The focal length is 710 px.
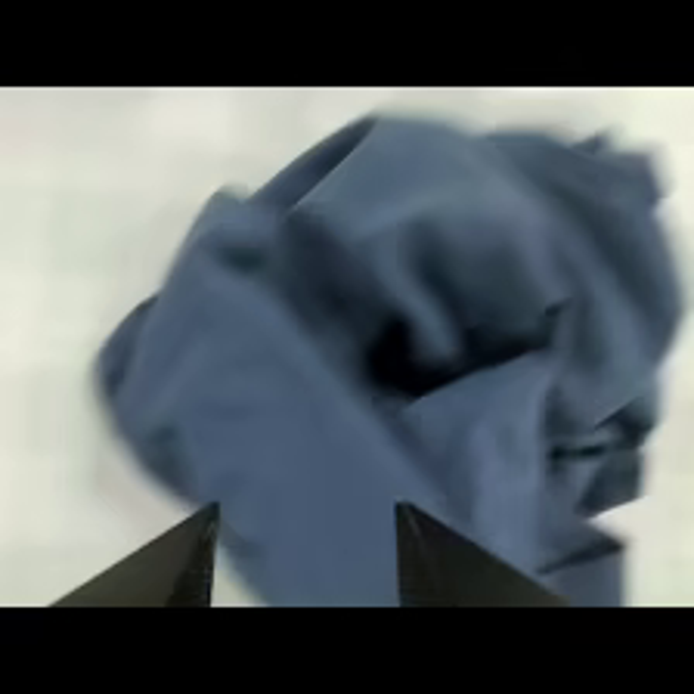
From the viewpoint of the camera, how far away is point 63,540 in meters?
0.334

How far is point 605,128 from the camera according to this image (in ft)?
1.151

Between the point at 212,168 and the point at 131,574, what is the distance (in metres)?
0.247

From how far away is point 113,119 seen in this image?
0.343m

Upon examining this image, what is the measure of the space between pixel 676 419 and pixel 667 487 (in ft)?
0.109

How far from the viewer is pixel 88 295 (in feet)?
1.117

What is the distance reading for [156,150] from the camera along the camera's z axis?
0.343 meters

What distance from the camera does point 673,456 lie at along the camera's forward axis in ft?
1.124

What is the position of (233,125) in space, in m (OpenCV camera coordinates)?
(-0.033, -0.126, 0.344)

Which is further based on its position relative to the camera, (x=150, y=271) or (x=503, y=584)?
(x=150, y=271)

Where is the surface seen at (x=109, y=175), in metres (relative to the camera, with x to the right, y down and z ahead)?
(-0.092, -0.101, 0.342)

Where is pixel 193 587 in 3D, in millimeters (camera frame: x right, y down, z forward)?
(-25, 46, 163)

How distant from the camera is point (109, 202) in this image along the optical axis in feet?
1.121

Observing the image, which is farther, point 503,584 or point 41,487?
point 41,487

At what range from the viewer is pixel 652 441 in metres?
0.343

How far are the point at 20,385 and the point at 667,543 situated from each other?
0.318 metres

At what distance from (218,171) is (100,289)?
0.264ft

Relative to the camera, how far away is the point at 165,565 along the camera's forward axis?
0.149 metres

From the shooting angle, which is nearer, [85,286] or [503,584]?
[503,584]

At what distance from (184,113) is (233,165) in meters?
0.035

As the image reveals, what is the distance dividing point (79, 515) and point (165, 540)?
18.9cm
